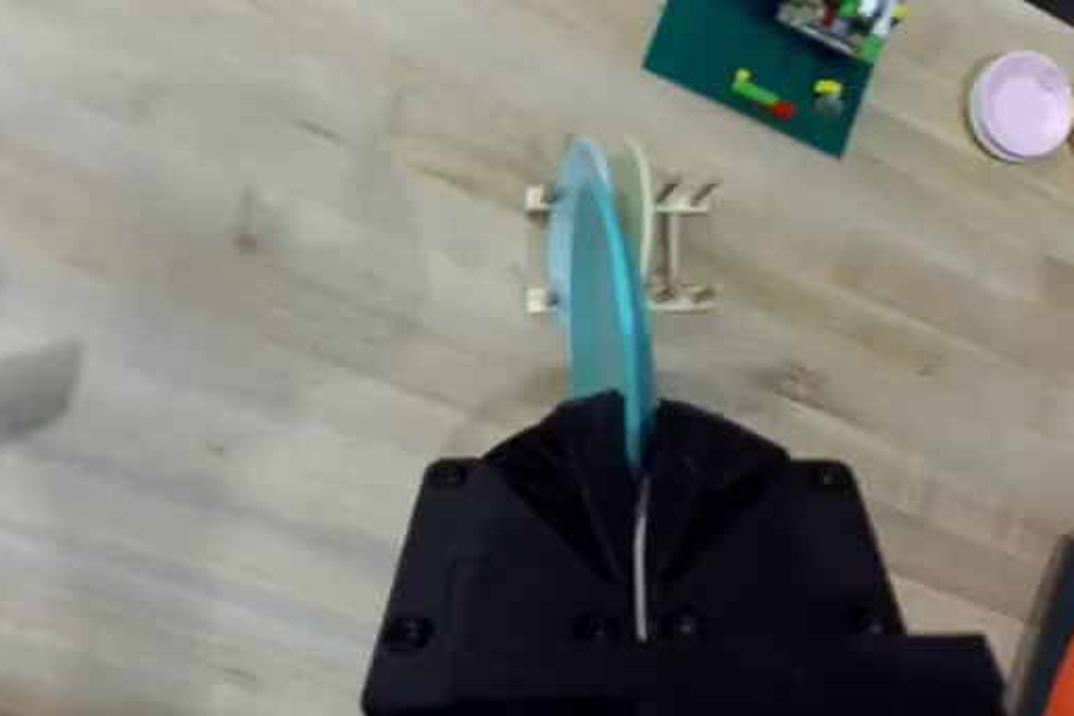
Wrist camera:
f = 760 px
Query: What is the true 3D distance from the pink disc located at (1024, 105) to the dish rack located at (674, 266)?
A: 30.6 cm
B: 11.9 cm
C: 7.4 cm
D: 19.1 cm
Result: A
Query: Teleop here, how wide is the pink disc located at (1024, 105) so I can set the jaws?
A: 8.0 cm
B: 15.0 cm
Result: A
Query: Estimate the distance between the camera and the pink disc located at (1024, 105).
A: 58.3 cm
B: 32.6 cm
C: 104.4 cm
Result: A
